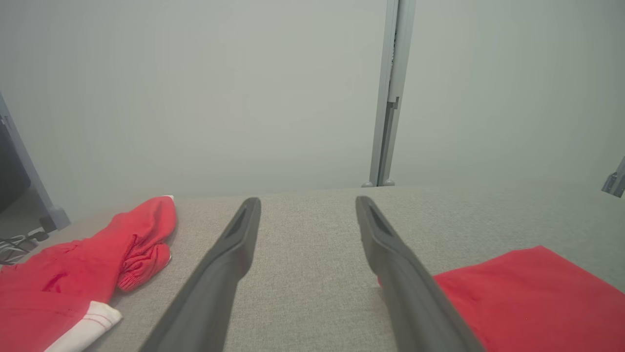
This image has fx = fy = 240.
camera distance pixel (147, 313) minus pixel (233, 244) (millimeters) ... 145
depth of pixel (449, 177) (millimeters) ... 815
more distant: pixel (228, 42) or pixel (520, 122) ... pixel (520, 122)
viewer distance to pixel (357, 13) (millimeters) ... 577
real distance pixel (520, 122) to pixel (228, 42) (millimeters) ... 901
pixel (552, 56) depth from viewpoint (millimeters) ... 667
